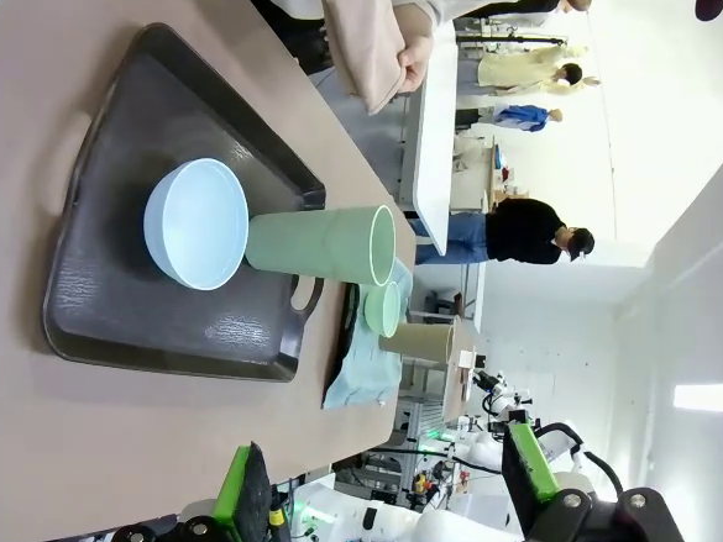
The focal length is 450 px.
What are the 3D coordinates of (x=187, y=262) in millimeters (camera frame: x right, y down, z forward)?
(-160, -9, 392)

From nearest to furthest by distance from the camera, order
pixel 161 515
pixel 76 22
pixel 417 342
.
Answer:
pixel 76 22, pixel 161 515, pixel 417 342

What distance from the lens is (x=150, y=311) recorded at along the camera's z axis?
40.5 cm

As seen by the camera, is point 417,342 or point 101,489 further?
point 417,342

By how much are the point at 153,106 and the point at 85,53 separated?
0.099 m

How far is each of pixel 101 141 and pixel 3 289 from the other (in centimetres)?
14.9

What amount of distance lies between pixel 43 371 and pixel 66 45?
25.4 cm

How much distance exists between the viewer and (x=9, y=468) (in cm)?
23.9

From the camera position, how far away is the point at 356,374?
87.1cm

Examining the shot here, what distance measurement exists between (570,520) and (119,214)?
39.0 centimetres

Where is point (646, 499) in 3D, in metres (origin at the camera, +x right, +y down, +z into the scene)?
(0.067, 0.053, 0.080)

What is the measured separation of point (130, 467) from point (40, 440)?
120 mm

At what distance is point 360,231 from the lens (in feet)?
1.471

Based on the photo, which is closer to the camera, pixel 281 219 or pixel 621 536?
pixel 621 536

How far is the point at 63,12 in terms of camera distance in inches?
9.82

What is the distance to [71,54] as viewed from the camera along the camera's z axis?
0.269 metres

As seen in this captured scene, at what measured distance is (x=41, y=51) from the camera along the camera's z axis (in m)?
0.240

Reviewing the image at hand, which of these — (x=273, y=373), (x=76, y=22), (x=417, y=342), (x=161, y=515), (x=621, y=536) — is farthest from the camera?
(x=417, y=342)

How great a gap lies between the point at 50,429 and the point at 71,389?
0.039 m

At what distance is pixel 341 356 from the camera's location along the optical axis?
0.840m

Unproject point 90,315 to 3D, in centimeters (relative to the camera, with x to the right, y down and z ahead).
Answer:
(-22.7, 3.6, 32.9)

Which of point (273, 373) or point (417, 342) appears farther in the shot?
point (417, 342)

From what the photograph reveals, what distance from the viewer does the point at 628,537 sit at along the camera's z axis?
0.244ft
